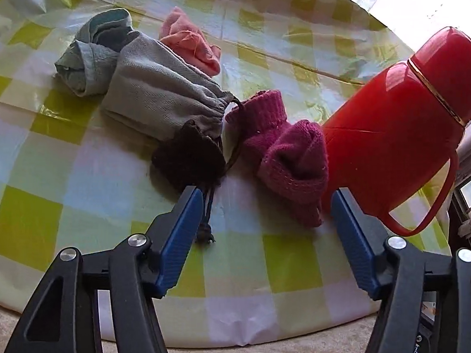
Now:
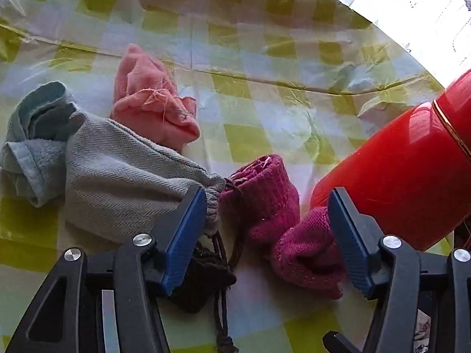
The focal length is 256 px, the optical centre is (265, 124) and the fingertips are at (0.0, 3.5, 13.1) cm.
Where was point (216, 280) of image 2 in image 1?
[209, 167]
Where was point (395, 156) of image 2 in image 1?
[376, 102]
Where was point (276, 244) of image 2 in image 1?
[266, 151]
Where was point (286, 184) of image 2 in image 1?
[280, 110]
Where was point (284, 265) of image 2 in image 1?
[269, 165]
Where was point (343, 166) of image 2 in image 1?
[334, 115]
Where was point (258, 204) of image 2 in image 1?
[255, 119]
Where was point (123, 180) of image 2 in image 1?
[158, 73]
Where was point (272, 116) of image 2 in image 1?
[284, 85]
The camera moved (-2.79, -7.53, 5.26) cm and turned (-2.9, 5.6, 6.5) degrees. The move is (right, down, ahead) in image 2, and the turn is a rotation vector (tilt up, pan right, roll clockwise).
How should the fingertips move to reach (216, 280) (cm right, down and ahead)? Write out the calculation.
Same point in image 1: (209, 167)
Lens distortion: too large to triangulate
Depth ≈ 13.7 cm
Right of the camera ≈ -3.1 cm
Down from the camera ≈ 9.8 cm
From the fingertips = (right, down, depth) − fingertips = (-3.1, 9.8, 13.7) − (0.0, 3.5, 13.1) = (-3.1, 6.3, 0.6) cm
Is that point where the fingertips would close? no
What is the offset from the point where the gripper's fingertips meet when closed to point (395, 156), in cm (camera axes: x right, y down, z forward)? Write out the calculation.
Same point in image 1: (376, 102)
Lens distortion: too large to triangulate
Depth ≈ 18.4 cm
Right of the camera ≈ 10.4 cm
Down from the camera ≈ 2.5 cm
From the fingertips = (right, down, depth) − fingertips = (10.4, 2.5, 18.4) − (0.0, 3.5, 13.1) = (10.4, -1.0, 5.3) cm
Is that point where the fingertips would close? no
